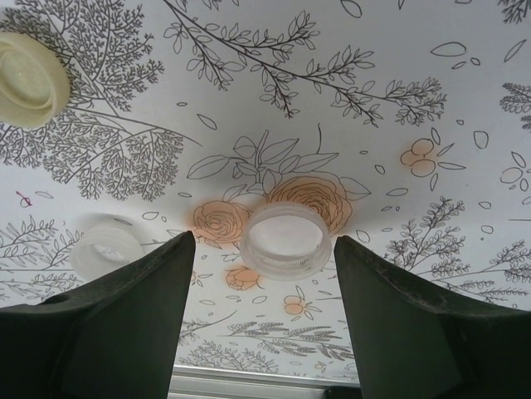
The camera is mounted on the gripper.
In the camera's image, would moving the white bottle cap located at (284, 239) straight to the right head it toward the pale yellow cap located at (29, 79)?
no
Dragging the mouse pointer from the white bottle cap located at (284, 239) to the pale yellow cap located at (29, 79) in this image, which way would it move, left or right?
left
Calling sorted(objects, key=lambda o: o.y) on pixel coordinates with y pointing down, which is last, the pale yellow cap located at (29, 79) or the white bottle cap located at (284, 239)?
the white bottle cap
